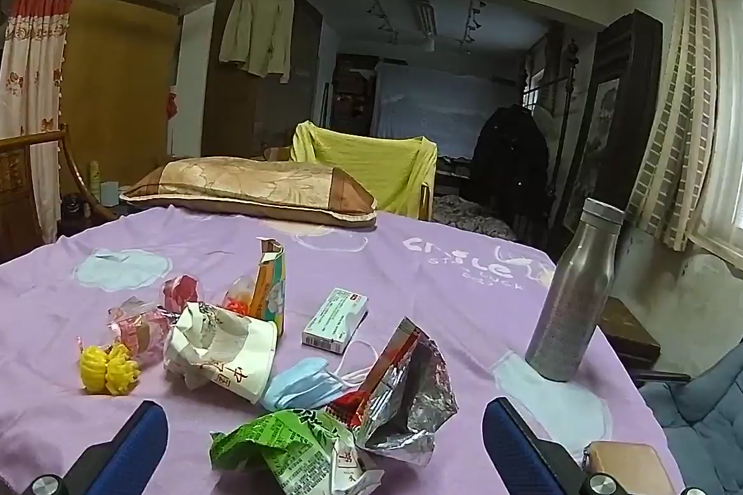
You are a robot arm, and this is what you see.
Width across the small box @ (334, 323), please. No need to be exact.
That'd be about 46 mm.
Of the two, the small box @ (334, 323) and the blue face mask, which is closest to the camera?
That's the blue face mask.
